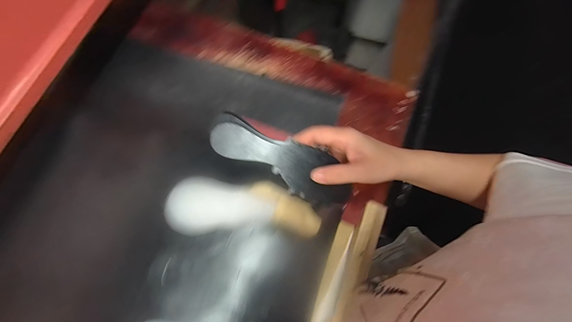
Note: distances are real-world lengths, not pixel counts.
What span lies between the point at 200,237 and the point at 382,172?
0.25m

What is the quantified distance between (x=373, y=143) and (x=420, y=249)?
283 mm

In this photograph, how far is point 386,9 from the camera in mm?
1272

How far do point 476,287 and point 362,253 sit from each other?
223mm

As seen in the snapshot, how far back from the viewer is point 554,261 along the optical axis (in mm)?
170

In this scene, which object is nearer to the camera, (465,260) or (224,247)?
(465,260)

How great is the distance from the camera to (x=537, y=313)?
15.4 centimetres

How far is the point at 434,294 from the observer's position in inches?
7.89

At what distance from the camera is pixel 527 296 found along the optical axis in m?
0.16

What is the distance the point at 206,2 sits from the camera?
611 mm

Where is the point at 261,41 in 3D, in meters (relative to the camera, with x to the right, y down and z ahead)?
(-0.050, -0.236, 0.507)

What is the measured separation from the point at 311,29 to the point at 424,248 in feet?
5.27

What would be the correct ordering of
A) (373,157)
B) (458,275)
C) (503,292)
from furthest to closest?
(373,157), (458,275), (503,292)

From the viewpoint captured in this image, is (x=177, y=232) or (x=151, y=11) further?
(x=151, y=11)

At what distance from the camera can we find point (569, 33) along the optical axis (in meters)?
0.85

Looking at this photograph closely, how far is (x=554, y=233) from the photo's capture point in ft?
0.60

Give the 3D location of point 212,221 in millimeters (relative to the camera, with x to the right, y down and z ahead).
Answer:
(-99, 81, 345)

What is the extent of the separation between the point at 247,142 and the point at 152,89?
0.27 meters

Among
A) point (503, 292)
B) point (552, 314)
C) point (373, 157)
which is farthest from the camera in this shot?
point (373, 157)

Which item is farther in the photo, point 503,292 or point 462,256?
point 462,256

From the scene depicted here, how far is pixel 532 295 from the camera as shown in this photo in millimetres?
162

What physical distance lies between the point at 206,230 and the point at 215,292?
7.9cm

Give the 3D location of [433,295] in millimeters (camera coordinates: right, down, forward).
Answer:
(116, 106, 201)
